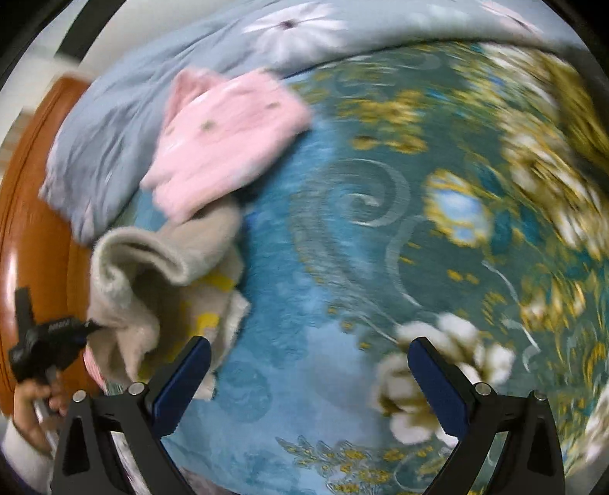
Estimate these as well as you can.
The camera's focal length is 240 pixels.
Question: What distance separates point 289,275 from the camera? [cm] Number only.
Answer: 29.0

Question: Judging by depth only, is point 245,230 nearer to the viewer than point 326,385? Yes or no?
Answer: No

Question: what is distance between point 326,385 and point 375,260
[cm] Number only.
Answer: 15.3

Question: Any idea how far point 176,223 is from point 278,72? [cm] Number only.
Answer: 32.3

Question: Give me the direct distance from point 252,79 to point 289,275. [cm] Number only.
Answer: 31.0

